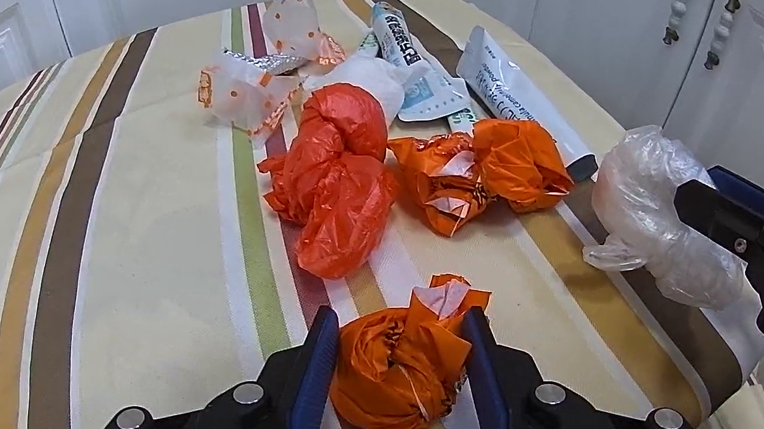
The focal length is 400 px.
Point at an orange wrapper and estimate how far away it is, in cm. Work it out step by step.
Pixel: (438, 170)
Endpoints: (429, 140), (463, 225)
Span in the image = √((463 − 429)² + (225 − 140)²) = 92 px
Actual span ≈ 3.9 cm
Distance from the camera = focal length × actual span ÷ span in the image = 400 × 3.9 ÷ 92 = 17.0 cm
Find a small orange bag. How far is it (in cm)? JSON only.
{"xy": [402, 358], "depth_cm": 11.2}
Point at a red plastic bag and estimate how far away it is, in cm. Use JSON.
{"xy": [333, 184], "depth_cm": 15.4}
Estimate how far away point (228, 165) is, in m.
0.21
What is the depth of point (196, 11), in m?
0.47
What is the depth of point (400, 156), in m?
0.17
